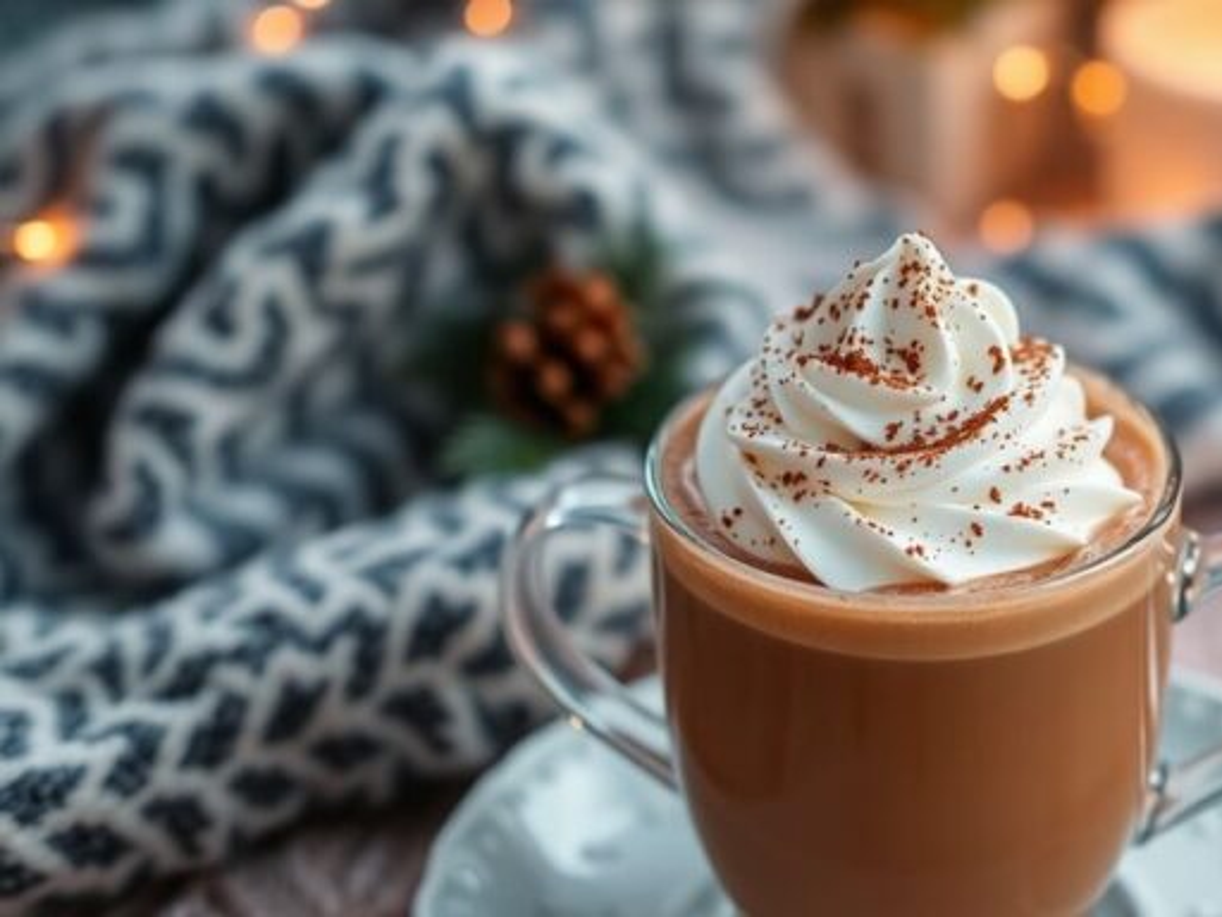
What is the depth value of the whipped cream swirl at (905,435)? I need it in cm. ~49.0 cm
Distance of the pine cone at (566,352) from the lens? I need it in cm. ~64.7 cm
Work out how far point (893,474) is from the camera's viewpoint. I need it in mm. ~483 mm
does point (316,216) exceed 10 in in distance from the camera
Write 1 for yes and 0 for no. 1
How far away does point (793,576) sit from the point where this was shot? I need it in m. ~0.484 m
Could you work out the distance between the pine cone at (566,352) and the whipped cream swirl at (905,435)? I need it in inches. ~6.8 in
